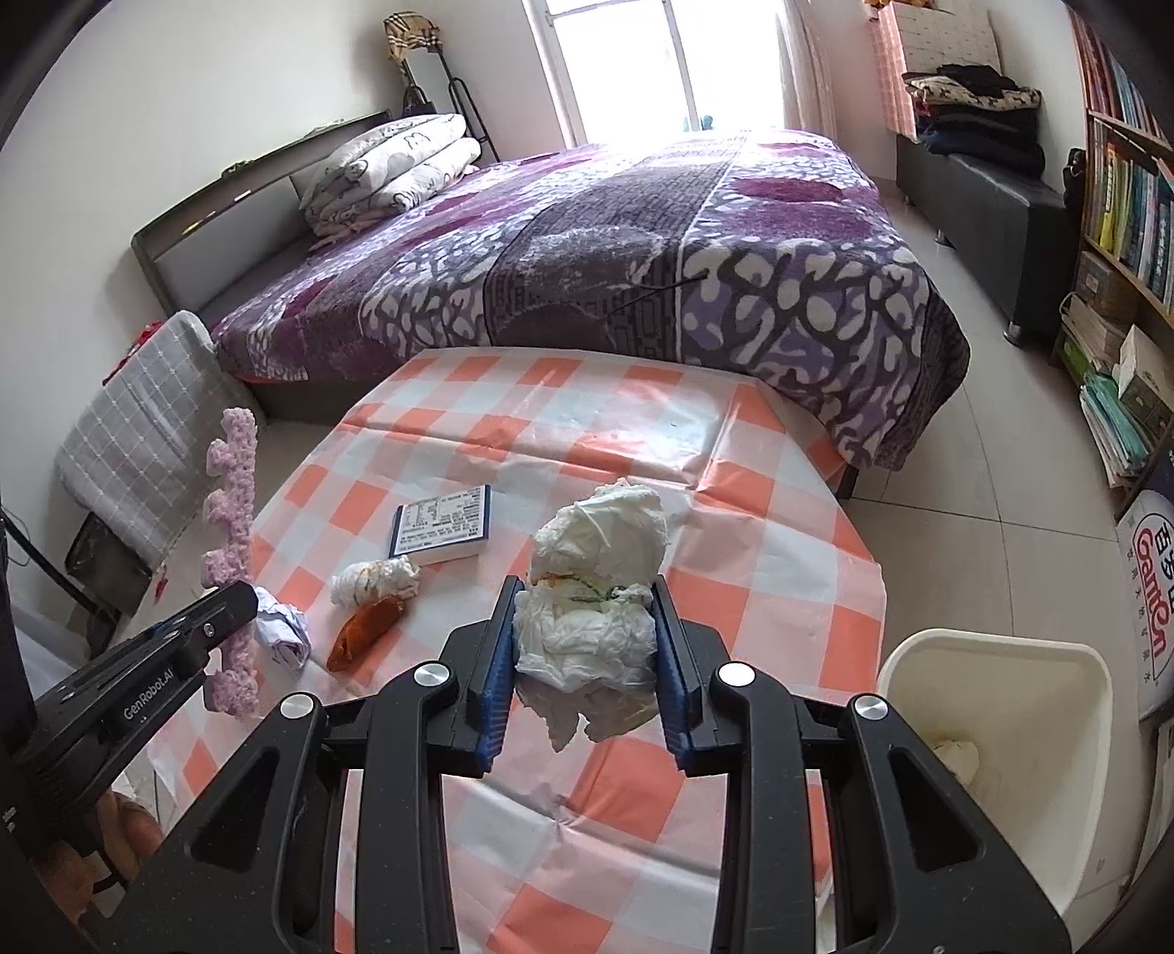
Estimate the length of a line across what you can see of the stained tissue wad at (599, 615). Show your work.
Real span: about 3.2 cm
Edges: (515, 610), (651, 619)
Span in the image = sqrt((651 - 515)^2 + (619 - 610)^2) = 136 px
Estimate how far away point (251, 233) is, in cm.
126.0
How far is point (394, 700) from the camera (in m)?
0.07
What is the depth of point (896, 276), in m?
0.35
